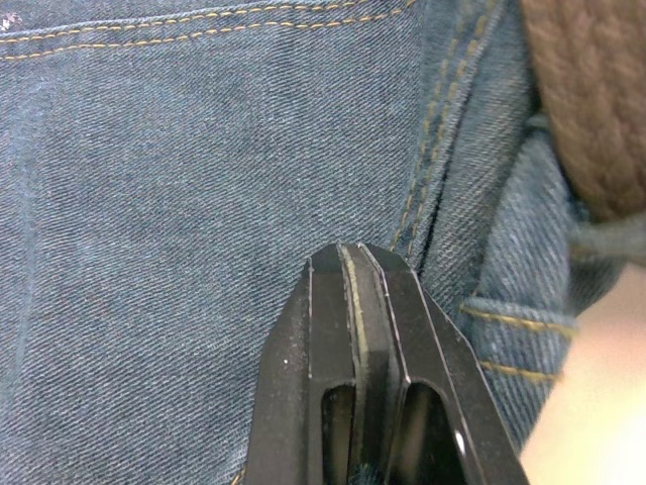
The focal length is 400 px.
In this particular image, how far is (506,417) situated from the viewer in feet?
0.23

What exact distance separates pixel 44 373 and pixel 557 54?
0.432ft

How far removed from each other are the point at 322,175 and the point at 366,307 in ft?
0.15

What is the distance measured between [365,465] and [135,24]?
134 mm

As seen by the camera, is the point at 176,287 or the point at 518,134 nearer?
the point at 518,134

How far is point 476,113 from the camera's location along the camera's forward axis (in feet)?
0.27

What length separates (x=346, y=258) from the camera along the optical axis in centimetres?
7.5

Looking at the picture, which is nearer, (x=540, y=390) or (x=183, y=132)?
(x=540, y=390)

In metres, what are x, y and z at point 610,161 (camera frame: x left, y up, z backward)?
(-0.051, 0.014, -0.069)

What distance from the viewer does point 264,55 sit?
10.9 cm

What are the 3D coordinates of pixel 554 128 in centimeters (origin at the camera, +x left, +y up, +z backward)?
(-4.2, 2.0, -7.0)

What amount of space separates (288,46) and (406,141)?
4.2 centimetres

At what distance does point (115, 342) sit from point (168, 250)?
0.03m

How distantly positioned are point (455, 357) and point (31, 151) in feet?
0.41

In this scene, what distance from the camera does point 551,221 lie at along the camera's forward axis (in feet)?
0.23

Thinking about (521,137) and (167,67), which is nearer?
(521,137)

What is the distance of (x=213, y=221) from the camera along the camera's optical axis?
10.3 centimetres

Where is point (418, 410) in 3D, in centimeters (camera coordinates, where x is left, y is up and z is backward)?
(-1.4, -2.4, -5.7)

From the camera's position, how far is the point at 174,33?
0.12 metres

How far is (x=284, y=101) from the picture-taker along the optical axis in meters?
0.11

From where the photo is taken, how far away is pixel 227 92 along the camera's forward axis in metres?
0.11

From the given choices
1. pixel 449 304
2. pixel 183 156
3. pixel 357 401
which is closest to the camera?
pixel 357 401

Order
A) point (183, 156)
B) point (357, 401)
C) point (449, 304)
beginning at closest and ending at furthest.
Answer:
point (357, 401) < point (449, 304) < point (183, 156)
